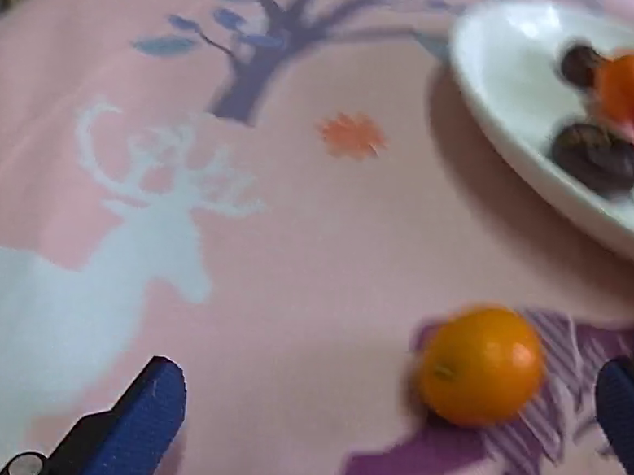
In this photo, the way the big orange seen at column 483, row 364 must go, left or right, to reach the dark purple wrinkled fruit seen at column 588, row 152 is right.
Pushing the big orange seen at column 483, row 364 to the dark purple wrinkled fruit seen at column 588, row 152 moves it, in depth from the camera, farther
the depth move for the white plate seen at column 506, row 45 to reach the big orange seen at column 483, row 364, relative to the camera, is closer
